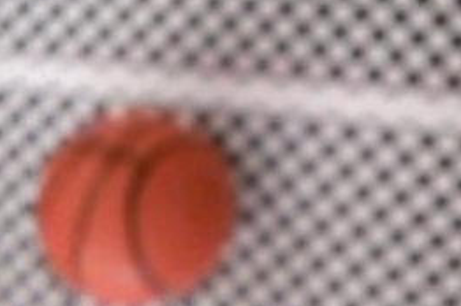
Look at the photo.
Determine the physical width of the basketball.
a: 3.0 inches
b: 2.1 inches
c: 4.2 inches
b

